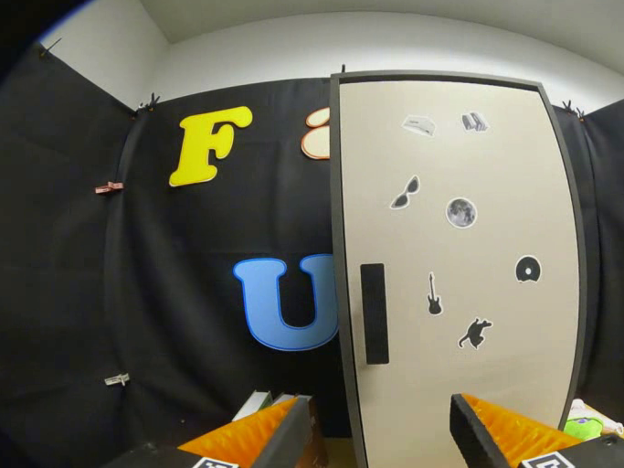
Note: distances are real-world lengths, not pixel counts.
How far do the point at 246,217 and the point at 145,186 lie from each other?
41.8cm

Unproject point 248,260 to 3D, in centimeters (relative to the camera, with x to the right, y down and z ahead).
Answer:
(-19.0, 8.2, 84.4)

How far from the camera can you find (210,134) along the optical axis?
91.5cm

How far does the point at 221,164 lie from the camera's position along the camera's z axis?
89.5 centimetres

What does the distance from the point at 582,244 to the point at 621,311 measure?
2.825ft

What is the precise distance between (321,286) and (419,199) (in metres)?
0.515

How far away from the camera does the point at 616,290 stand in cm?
62.4

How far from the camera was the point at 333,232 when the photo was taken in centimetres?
39.7

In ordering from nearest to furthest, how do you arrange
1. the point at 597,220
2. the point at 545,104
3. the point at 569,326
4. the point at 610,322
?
the point at 569,326, the point at 545,104, the point at 610,322, the point at 597,220

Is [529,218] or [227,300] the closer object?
[529,218]

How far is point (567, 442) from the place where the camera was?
1.84 inches

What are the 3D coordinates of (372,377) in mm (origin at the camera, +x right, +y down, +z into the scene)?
(77, 226, 356)

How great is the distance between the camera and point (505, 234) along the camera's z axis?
32.8cm

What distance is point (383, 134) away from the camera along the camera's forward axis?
39.5 centimetres

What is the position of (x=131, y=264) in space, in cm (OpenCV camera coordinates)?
(-61.7, 9.2, 84.0)

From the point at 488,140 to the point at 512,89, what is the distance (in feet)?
0.489

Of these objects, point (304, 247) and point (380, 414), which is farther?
point (304, 247)

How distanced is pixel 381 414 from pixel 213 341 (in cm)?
62.3

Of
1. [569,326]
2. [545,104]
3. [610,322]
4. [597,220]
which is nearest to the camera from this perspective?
[569,326]

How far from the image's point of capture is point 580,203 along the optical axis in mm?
759

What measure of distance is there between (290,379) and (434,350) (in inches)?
23.48

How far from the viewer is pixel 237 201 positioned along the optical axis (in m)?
0.873
